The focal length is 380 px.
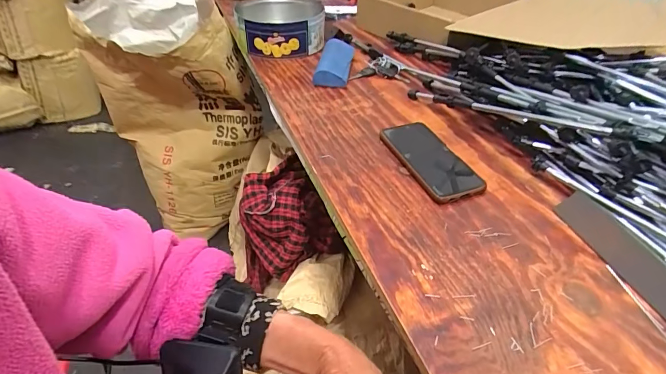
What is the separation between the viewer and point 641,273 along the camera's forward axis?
0.406 m

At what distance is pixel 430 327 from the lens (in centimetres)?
34.6

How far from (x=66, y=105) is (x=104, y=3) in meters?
1.152

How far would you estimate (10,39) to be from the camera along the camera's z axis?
67.33 inches

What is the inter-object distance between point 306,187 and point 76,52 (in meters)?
1.749

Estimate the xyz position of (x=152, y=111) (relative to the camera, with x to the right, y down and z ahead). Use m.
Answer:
(-0.559, -0.234, 1.186)

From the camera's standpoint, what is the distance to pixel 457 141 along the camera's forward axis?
22.83 inches

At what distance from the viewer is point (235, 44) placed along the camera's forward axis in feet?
3.282

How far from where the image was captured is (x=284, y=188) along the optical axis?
72.1cm

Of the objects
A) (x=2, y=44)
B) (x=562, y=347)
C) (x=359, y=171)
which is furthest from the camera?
(x=2, y=44)

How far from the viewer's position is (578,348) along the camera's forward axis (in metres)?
0.336

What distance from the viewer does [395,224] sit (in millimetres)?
447

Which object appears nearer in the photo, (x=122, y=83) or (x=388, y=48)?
(x=388, y=48)

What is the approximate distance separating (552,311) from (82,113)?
229.6cm

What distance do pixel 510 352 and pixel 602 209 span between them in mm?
227

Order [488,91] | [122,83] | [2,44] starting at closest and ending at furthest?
1. [488,91]
2. [122,83]
3. [2,44]

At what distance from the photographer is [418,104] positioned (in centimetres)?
67.6

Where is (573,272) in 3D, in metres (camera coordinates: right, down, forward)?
(0.252, 0.089, 0.401)

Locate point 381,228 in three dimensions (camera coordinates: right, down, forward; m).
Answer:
(0.056, 0.047, 0.439)

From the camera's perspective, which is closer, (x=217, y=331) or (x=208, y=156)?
(x=217, y=331)

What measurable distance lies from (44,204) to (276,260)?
1.668ft

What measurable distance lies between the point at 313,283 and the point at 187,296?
1.210ft

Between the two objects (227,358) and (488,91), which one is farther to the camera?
(488,91)
